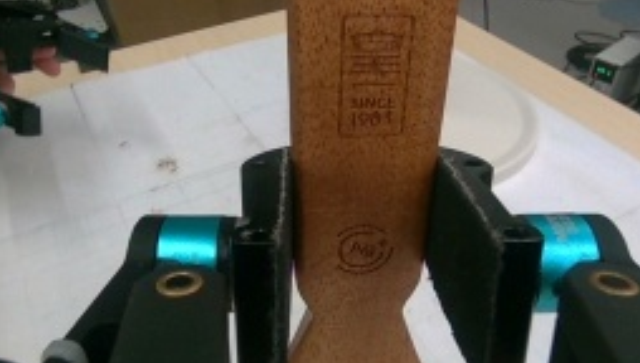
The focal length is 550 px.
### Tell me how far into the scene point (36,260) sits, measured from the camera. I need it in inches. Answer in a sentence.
It's 14.3 inches away.

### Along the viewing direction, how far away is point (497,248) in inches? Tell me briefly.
2.8 inches.

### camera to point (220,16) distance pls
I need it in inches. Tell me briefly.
Looks like 78.1 inches.

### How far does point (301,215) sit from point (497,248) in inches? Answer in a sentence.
I'd say 1.4 inches.

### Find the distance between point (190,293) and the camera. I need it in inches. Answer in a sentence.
That's 2.6 inches.

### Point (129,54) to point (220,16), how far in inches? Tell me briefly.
Estimated: 56.4 inches.

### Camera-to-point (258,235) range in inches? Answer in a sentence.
It's about 2.9 inches away.

